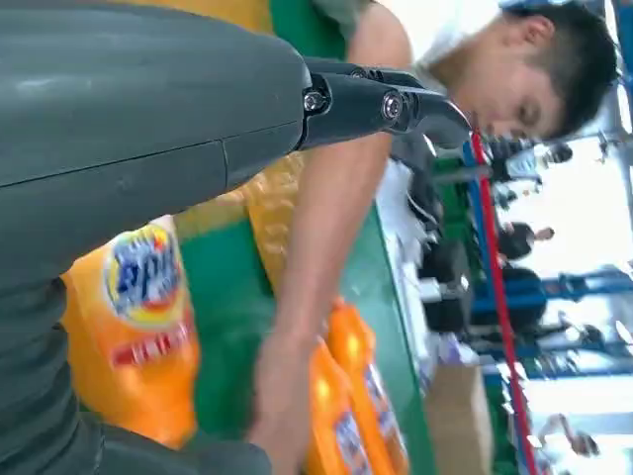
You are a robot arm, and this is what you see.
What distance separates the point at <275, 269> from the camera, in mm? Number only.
546
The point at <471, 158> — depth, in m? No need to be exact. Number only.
2.59
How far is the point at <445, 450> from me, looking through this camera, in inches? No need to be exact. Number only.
39
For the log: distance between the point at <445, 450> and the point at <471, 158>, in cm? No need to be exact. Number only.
201
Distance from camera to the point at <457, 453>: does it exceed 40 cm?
Yes.
